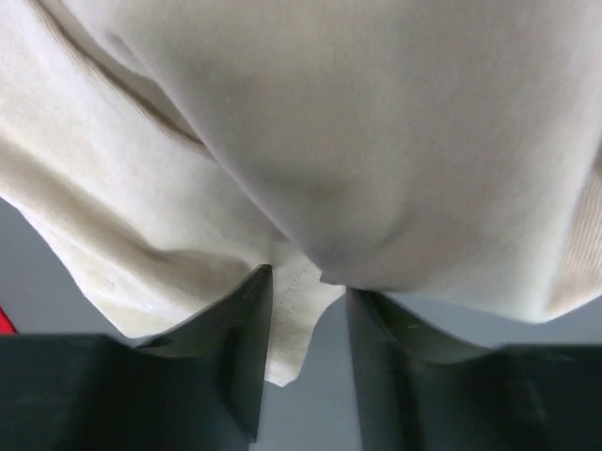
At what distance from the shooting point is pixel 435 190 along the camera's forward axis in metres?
0.101

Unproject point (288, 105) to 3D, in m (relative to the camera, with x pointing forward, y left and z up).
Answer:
(0.097, 0.005, 0.032)

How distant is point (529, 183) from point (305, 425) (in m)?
0.209

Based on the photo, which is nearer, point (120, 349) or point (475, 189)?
point (120, 349)

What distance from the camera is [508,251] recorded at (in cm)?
10.6

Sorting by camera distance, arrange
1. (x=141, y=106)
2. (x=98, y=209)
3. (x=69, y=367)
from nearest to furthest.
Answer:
(x=69, y=367) < (x=141, y=106) < (x=98, y=209)

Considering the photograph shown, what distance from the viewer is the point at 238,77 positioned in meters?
0.093

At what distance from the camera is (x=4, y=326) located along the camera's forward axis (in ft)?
0.972

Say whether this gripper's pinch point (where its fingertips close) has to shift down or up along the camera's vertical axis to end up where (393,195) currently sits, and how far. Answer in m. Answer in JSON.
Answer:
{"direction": "up", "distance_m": 0.028}

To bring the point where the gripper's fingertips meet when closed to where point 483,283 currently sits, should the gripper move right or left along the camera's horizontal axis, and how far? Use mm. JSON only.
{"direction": "right", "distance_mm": 53}

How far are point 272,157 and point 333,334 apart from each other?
0.360ft

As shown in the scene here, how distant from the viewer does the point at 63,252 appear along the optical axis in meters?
0.157

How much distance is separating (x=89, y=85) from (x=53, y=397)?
106mm

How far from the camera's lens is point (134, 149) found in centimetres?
11.9

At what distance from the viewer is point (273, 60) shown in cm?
9.0

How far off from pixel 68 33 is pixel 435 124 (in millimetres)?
106

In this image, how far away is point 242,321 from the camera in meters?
0.088

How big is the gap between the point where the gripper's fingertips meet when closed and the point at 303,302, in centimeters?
2.1

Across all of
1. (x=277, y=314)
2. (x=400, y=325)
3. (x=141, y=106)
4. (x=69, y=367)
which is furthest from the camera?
(x=277, y=314)

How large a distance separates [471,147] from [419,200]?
0.019 m

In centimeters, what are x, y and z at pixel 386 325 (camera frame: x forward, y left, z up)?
(8.5, -1.9, -2.3)

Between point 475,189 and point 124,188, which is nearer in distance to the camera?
point 475,189

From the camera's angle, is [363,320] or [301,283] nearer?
[363,320]

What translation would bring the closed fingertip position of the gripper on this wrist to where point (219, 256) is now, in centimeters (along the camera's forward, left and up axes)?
(0.1, 3.6, 0.6)

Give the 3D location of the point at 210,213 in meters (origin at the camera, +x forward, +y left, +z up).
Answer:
(0.131, 0.034, 0.004)

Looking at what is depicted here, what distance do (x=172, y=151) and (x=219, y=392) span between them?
0.260 feet

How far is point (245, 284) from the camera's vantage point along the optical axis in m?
0.120
